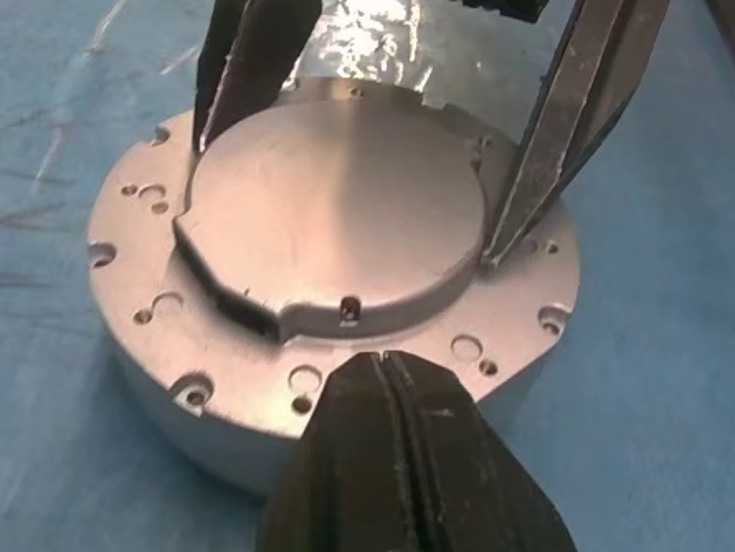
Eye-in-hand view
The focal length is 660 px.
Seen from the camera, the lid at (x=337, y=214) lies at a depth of 120 mm.
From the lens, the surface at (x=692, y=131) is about 220 mm away.
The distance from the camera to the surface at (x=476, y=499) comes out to 63 mm.
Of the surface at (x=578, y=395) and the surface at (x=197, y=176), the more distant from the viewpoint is the surface at (x=578, y=395).
